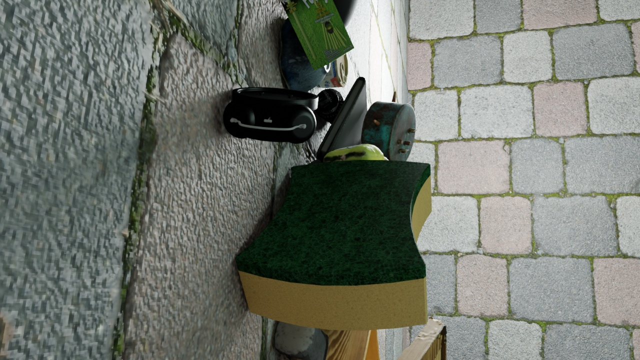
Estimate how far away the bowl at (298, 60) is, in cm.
65.7
